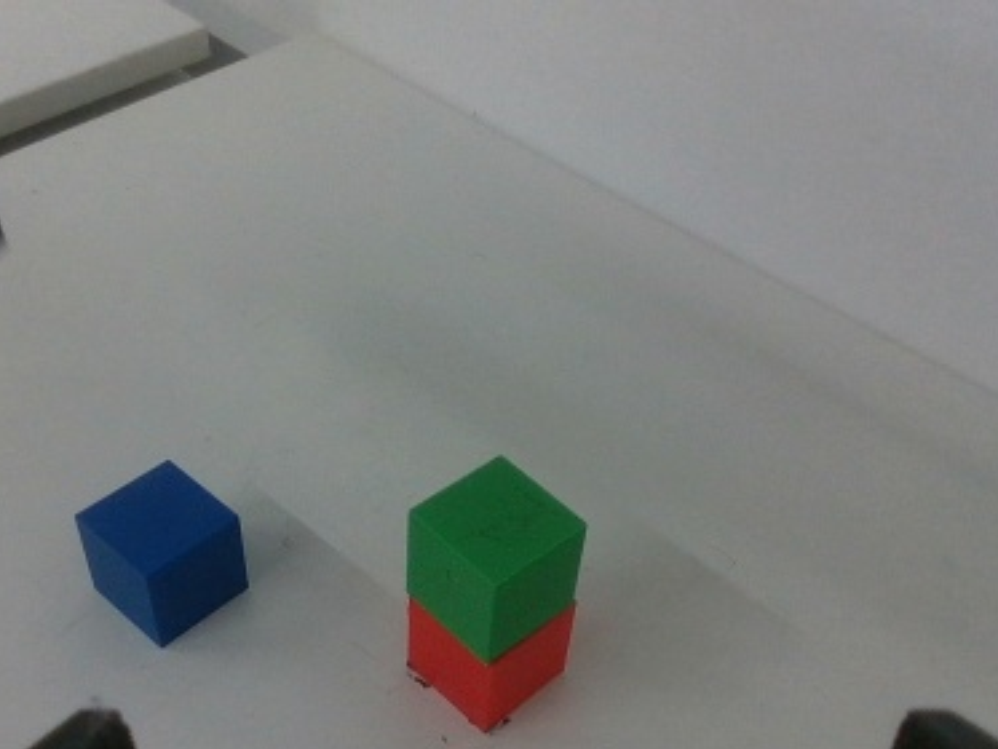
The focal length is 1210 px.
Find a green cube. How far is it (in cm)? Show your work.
Position in the image: (496, 536)
Edges: (431, 497), (557, 614)
Span in pixels = √((557 − 431)² + (614 − 497)²) = 172 px
True span ≈ 7.1 cm
Depth = focal length × true span ÷ span in pixels = 1210 × 7.1 ÷ 172 = 49.9 cm
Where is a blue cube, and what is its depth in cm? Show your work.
Position in the image: (164, 544)
Edges: (121, 487), (208, 613)
Span in pixels = √((208 − 121)² + (613 − 487)²) = 153 px
True span ≈ 6.8 cm
Depth = focal length × true span ÷ span in pixels = 1210 × 6.8 ÷ 153 = 53.8 cm
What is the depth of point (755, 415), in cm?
65.9
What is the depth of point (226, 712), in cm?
51.7
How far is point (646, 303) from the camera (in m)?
0.719
